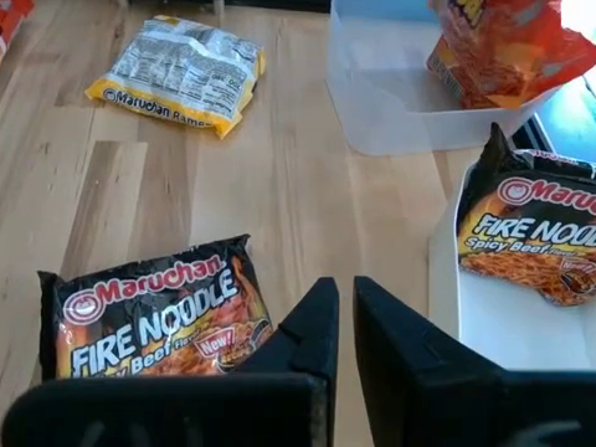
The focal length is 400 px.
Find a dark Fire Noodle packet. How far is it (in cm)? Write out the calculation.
Pixel: (152, 316)
Opposite edges: (40, 339), (262, 298)
Apparent size = √((262 − 40)² + (339 − 298)²) = 226 px
Actual size ≈ 13.4 cm
Distance from the camera = focal length × actual size / apparent size = 400 × 13.4 / 226 = 23.7 cm
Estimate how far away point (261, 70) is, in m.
0.410
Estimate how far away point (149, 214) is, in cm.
31.8
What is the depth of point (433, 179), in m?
0.379
